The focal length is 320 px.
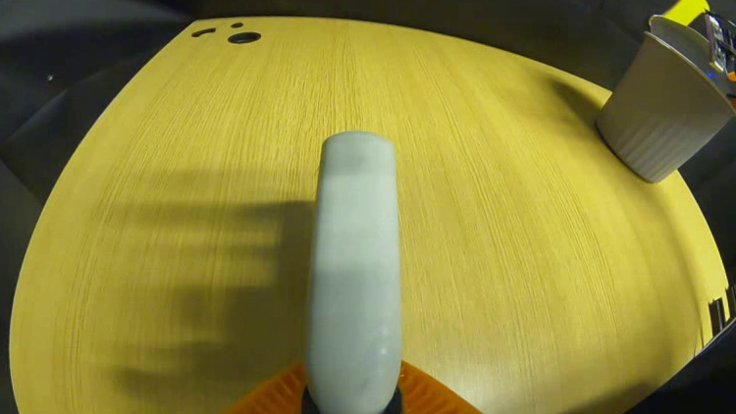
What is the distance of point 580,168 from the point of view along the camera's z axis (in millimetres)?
364

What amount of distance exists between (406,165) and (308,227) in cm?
12.1

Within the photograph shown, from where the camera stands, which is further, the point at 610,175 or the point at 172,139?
the point at 610,175

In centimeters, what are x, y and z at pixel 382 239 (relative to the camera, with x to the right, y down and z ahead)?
(0.6, 1.5, 12.6)

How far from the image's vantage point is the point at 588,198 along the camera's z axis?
330mm

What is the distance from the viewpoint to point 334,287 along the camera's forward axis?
0.113m

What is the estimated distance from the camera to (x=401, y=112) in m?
0.349

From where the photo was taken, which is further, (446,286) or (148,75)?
(148,75)

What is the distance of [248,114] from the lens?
0.991 feet

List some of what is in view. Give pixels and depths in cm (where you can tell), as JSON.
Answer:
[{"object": "bin", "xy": [657, 112]}, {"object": "dustpan", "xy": [687, 38]}, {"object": "wooden desktop", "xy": [505, 254], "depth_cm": 25.9}, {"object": "pale broom handle", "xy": [353, 254], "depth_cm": 12.1}]

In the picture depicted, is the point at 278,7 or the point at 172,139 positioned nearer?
the point at 172,139

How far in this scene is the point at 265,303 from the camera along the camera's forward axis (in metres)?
0.194

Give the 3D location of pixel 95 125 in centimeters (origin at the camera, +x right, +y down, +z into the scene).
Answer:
(-32.4, -11.9, 25.9)

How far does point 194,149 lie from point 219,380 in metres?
0.227

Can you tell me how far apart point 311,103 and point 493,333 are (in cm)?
31.3

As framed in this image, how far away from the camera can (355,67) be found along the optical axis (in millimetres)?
396

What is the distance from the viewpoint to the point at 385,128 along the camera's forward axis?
325 millimetres

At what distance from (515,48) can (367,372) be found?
29.24 inches
